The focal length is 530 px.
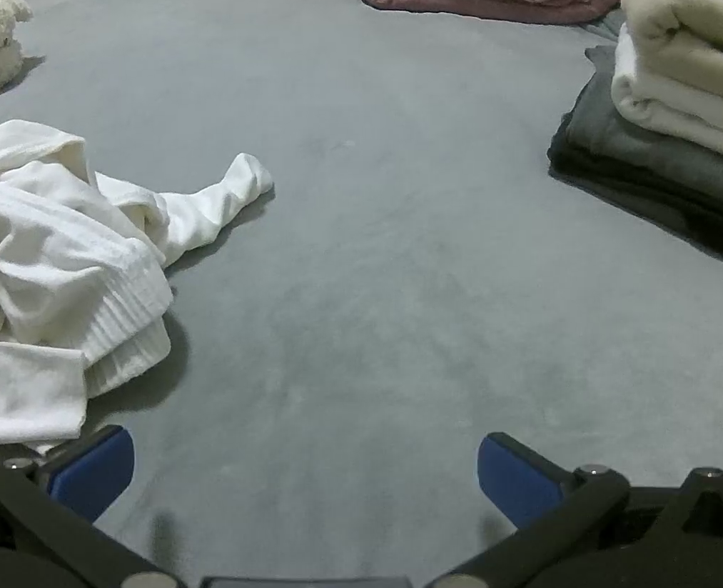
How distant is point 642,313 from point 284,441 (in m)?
0.203

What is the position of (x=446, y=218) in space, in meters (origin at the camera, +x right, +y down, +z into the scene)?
(0.051, -0.045, 0.313)

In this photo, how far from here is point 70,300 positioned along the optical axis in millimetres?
172

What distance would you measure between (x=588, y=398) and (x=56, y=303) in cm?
21.9

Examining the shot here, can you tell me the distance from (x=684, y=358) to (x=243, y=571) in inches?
9.10

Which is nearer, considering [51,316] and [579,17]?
[51,316]

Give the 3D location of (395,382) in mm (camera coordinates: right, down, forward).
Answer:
(14, 36, 214)

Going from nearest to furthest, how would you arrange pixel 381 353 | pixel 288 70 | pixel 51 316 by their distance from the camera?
pixel 51 316 < pixel 381 353 < pixel 288 70

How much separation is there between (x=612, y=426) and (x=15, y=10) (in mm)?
689

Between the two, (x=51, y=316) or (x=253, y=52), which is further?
(x=253, y=52)

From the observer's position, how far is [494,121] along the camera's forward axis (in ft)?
1.447

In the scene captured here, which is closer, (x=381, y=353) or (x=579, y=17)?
(x=381, y=353)

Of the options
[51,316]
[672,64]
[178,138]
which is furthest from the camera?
[178,138]

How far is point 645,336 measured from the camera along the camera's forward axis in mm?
250

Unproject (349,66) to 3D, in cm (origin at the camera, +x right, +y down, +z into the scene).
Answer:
(-0.9, -23.6, 51.8)

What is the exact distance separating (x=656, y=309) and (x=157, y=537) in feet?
0.887

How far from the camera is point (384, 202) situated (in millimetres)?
318

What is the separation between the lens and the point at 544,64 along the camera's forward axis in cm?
60.7

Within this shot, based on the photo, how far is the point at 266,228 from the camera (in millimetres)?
287

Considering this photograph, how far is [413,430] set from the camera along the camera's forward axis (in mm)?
197

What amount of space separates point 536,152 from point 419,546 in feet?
1.088

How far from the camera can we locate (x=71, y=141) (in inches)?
8.06

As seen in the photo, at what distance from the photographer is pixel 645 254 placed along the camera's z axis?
1.013 feet
